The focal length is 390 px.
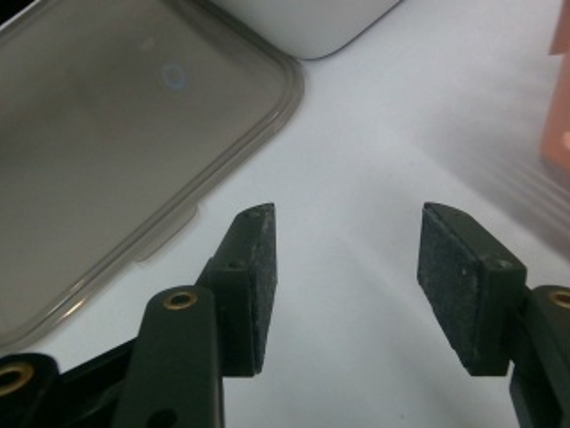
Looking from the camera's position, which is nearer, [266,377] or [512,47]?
[266,377]

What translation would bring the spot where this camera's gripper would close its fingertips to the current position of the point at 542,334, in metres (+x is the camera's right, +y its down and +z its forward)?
(0.023, 0.013, -0.053)

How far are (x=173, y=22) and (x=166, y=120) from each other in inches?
3.84

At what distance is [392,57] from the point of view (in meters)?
0.211

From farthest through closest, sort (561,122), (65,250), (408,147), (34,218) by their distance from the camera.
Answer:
1. (34,218)
2. (65,250)
3. (408,147)
4. (561,122)

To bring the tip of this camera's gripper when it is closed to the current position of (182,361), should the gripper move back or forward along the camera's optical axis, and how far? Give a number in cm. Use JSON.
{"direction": "back", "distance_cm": 5.7}

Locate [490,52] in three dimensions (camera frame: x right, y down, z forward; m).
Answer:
(0.106, -0.083, 0.190)

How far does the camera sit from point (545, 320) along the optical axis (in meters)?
0.059

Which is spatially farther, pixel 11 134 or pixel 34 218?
pixel 11 134

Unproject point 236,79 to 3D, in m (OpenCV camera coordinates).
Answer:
(-0.030, -0.084, 0.243)

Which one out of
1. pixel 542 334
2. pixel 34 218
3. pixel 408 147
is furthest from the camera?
pixel 34 218

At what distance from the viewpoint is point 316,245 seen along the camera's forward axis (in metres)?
0.179

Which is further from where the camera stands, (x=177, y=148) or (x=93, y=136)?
(x=93, y=136)

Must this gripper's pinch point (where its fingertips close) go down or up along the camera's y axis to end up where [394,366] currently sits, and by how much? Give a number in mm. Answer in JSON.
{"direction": "down", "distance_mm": 52}

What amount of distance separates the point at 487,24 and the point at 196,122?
17.3 cm

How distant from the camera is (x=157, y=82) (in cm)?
26.9

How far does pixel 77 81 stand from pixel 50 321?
0.185 m

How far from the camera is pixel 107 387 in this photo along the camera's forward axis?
64 millimetres

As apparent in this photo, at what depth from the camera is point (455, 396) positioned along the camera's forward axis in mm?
133

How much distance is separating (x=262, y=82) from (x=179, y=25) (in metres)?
0.105

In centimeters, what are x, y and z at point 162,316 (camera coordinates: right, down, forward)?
(-2.0, 1.7, 6.4)

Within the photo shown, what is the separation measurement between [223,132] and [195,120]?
0.025 m

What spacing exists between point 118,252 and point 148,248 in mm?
18

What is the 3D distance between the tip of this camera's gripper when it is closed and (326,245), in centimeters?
6.6

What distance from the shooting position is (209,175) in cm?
21.5

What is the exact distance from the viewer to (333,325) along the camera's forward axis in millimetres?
160

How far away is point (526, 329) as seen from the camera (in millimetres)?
65
